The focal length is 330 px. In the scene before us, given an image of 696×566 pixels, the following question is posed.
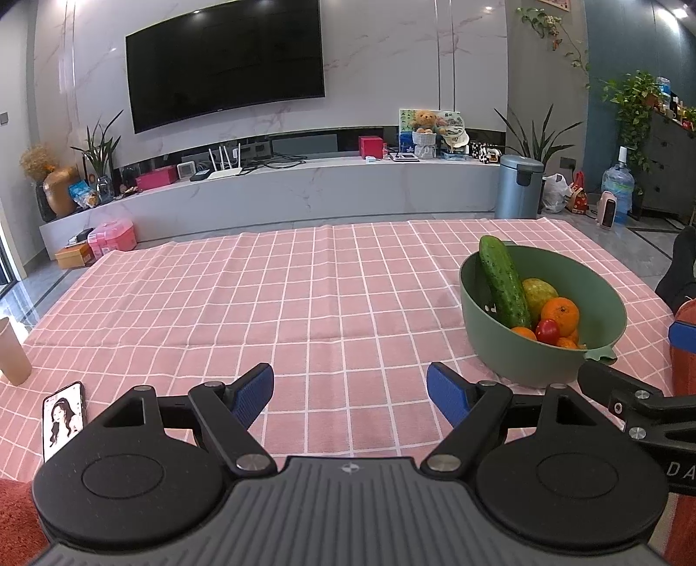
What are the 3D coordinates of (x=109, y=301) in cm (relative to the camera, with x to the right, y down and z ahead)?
(-41.4, 1.8, 44.6)

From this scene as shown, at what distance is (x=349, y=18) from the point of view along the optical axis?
134.9 centimetres

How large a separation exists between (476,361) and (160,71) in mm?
2091

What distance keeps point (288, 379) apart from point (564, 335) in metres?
0.28

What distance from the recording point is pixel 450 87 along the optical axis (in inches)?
63.39

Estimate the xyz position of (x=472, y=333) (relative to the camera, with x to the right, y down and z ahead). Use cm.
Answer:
(11.9, 4.1, 29.6)

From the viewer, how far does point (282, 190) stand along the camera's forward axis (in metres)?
1.67

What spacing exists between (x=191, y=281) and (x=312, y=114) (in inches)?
61.69

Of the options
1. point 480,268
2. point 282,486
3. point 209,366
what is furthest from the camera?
point 480,268

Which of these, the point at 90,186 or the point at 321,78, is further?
the point at 90,186

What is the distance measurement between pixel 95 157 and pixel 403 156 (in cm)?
199.0

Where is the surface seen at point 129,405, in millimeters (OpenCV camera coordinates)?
(-66, 34, 77)

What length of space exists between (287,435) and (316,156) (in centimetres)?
184.5

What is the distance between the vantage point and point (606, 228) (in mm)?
1602

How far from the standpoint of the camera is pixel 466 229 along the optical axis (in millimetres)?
602

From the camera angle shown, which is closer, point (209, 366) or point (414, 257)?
point (209, 366)

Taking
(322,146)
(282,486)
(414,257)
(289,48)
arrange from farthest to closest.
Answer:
(322,146) > (289,48) > (414,257) > (282,486)

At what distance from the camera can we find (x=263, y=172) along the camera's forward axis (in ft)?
5.30

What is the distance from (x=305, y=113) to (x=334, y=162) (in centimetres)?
36.1

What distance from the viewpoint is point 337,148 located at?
1831mm

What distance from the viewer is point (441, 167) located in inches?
64.80

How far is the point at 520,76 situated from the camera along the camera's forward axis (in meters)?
1.55

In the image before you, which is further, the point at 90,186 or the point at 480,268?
the point at 90,186
